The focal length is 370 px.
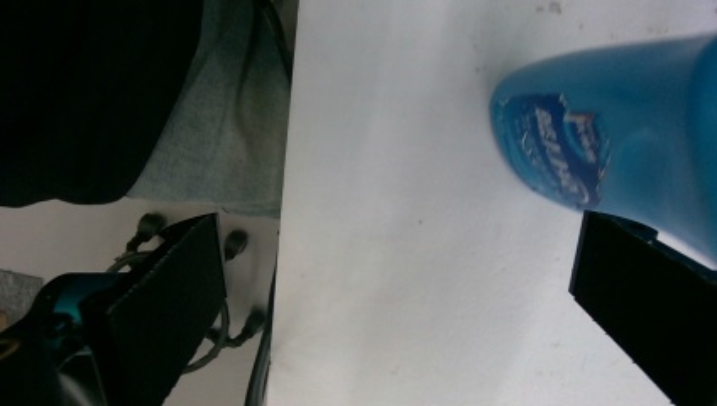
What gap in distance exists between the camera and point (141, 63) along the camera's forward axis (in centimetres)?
27.7

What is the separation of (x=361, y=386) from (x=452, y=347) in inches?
3.17

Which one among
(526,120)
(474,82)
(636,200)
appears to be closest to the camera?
(636,200)

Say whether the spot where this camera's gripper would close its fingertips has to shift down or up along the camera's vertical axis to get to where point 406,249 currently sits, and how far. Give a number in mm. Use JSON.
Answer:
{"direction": "down", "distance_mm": 28}

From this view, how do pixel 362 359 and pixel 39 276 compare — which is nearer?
pixel 362 359

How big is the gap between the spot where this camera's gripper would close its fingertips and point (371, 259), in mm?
166

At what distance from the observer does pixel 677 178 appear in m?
0.110

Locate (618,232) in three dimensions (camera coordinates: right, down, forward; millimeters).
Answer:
(58, 7, 82)

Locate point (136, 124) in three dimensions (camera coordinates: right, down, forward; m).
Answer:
(-0.183, -0.064, 0.301)

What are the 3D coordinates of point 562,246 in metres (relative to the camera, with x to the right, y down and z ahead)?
(0.151, 0.033, 0.271)

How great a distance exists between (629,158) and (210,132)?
0.301 meters

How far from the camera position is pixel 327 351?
0.954ft

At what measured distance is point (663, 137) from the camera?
11.0 centimetres

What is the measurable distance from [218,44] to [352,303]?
0.830 ft

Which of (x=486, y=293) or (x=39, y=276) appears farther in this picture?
(x=39, y=276)

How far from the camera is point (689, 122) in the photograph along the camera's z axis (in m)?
0.099

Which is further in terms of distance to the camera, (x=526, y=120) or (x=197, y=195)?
(x=197, y=195)

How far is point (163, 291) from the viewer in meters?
0.071

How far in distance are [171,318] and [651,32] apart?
31.4 cm

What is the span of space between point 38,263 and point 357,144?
3.736 feet

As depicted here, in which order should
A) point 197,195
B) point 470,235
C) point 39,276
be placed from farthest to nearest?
point 39,276, point 197,195, point 470,235

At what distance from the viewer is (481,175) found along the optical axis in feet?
0.852

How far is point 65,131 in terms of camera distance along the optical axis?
10.76 inches

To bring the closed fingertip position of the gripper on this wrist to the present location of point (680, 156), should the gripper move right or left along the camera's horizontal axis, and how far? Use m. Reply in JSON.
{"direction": "right", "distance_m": 0.085}

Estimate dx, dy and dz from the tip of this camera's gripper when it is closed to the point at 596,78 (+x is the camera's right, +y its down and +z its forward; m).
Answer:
(0.085, -0.055, 0.031)

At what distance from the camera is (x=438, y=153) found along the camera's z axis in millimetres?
257

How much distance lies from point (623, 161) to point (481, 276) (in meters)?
0.159
